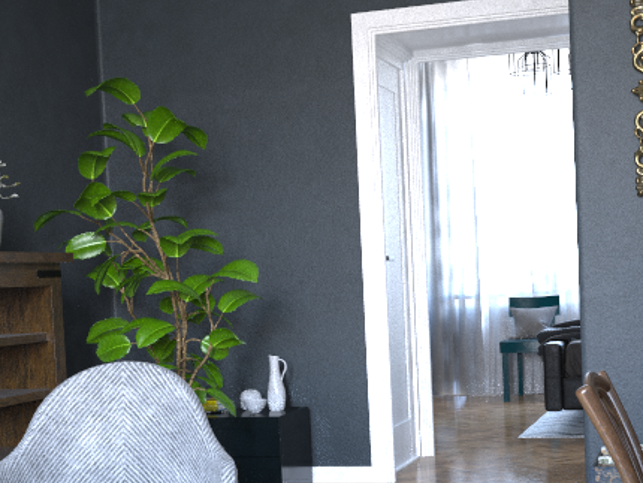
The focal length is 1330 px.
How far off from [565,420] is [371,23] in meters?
3.44

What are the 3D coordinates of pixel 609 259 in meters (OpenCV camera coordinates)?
(1.09, 0.07, 5.06)

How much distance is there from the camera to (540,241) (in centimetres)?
1079

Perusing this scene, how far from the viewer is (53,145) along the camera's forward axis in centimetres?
638

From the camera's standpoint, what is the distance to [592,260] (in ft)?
16.7

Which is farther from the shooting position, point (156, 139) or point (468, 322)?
point (468, 322)

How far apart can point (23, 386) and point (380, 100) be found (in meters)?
2.50

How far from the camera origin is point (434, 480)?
253 inches

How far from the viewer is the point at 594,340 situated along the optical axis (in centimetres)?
507

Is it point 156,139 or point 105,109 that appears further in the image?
point 105,109

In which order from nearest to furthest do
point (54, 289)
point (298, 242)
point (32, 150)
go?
point (54, 289) < point (32, 150) < point (298, 242)

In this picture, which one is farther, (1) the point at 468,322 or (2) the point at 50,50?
(1) the point at 468,322

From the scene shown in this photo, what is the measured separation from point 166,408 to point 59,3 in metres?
3.59

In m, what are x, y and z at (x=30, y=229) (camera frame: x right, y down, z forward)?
(-1.34, -0.05, 6.11)

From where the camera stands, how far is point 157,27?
6.84m

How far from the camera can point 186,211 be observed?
6.78m

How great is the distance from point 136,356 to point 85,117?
4.09ft

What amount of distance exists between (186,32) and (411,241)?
1676mm

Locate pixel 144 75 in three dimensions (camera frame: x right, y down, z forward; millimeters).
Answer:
(-907, -843, 6854)

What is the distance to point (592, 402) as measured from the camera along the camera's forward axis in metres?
2.14

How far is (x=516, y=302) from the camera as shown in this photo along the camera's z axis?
35.2ft

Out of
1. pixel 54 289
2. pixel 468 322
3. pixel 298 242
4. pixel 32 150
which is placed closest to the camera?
pixel 54 289

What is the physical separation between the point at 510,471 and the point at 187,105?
2.46m
